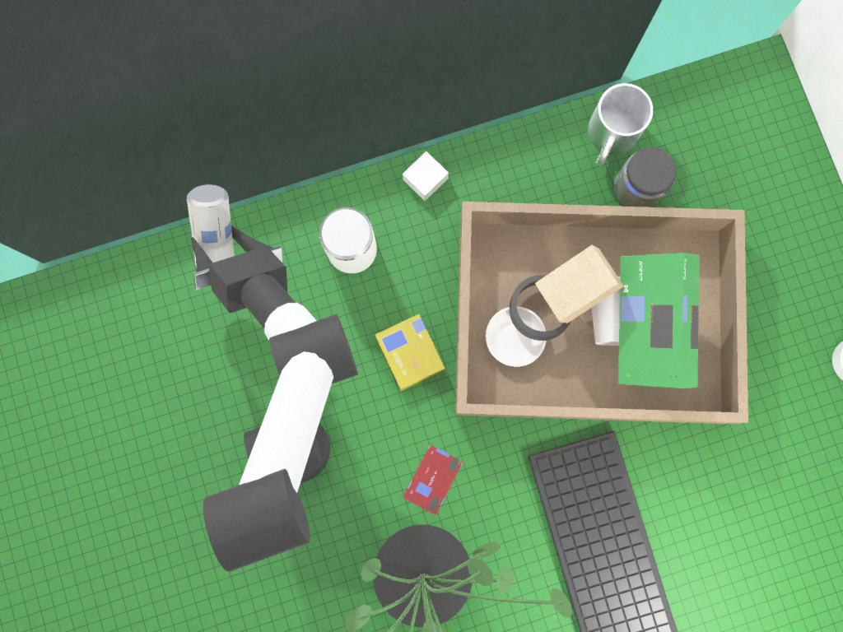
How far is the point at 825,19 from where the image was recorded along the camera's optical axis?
1.283 m

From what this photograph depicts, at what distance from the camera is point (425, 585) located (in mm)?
1072

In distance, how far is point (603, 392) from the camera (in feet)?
4.360

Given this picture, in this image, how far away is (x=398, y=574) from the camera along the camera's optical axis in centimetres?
118.3

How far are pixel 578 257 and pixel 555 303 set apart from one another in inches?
2.70

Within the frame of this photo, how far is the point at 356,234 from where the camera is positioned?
1254 millimetres

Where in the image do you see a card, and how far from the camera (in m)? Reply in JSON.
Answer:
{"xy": [432, 480], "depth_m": 1.314}

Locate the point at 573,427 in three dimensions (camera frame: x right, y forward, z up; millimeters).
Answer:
(221, 1325, -162)

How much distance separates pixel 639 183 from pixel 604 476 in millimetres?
418

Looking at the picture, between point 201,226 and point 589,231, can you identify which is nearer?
point 201,226

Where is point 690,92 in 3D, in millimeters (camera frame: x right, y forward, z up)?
(412, 1396, 342)

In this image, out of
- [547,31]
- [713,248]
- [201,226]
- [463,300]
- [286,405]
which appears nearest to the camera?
[286,405]

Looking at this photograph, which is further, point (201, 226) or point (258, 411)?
point (258, 411)

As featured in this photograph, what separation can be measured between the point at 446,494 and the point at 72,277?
2.105 ft

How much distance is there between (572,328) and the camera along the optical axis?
1.342 meters

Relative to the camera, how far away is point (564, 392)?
1.329 m

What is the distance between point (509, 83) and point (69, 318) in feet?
3.617

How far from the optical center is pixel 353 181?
54.29 inches

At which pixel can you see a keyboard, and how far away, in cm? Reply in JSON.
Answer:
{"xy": [601, 537], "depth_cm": 128.9}
